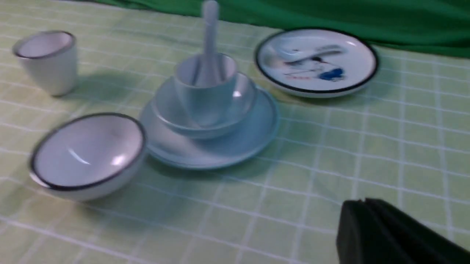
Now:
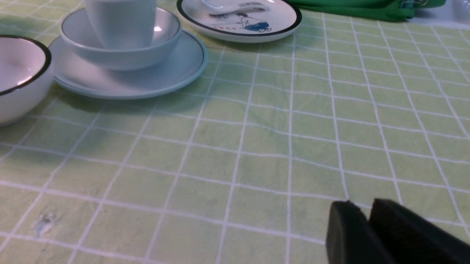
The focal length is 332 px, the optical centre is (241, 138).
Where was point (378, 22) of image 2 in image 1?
[464, 62]
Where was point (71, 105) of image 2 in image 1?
[159, 169]
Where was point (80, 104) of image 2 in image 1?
[166, 167]
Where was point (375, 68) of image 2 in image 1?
[455, 125]
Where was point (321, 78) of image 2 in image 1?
[392, 139]
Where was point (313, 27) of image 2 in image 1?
[390, 71]
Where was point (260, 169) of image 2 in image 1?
[319, 249]
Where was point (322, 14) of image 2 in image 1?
[403, 53]
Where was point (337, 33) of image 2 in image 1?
[416, 79]
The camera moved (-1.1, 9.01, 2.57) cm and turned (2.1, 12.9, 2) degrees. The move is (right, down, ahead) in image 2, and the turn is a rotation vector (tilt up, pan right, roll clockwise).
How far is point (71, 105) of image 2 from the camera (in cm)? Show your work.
Same point in image 1: (159, 169)
Lens distortion: small
Without the rotation = (159, 169) rotated by (-2.1, -12.9, -2) degrees = (74, 189)
Disparity in y = 189 - 105 = 84 px
Pixels from centre = 189 - 138 = 51 px
Depth = (focal length * move down - pixels from centre * move ahead) / disparity = (332 * 9.01 - 51 * 2.57) / 84 = (2991.32 - 131.07) / 84 = 2860.25 / 84 = 34.1 cm
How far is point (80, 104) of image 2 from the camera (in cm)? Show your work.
Same point in image 1: (166, 167)
Lens distortion: small
Without the rotation = (166, 167) rotated by (-2.1, -12.9, -2) degrees = (83, 186)
Disparity in y = 186 - 104 = 82 px
Pixels from centre = 186 - 138 = 48 px
Depth = (focal length * move down - pixels from centre * move ahead) / disparity = (332 * 9.01 - 48 * 2.57) / 82 = (2991.32 - 123.36) / 82 = 2867.96 / 82 = 35.0 cm
